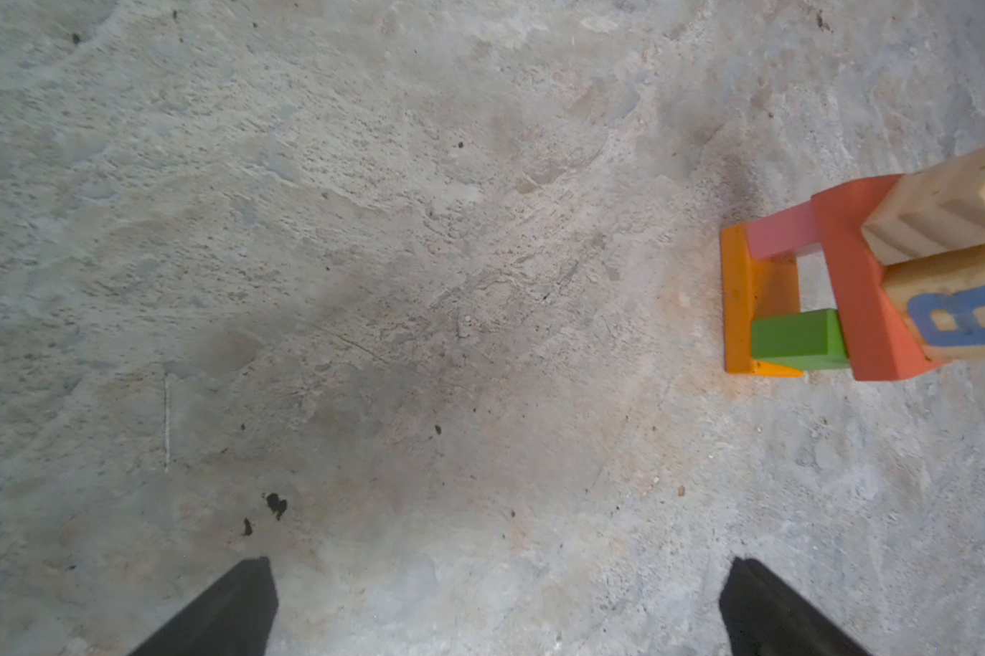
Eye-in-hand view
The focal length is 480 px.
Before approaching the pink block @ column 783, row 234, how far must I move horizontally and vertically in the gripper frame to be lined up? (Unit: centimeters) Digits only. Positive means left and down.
(-10.8, -3.0)
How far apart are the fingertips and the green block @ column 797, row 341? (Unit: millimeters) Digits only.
137
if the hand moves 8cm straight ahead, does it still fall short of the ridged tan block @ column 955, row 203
no
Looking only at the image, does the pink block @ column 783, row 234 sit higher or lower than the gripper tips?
higher
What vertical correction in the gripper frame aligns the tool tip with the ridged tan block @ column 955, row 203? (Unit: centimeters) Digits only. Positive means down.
-5.4
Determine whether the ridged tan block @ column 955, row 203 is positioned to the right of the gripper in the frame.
yes
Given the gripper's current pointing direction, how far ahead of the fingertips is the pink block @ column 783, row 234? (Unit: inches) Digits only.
4.3
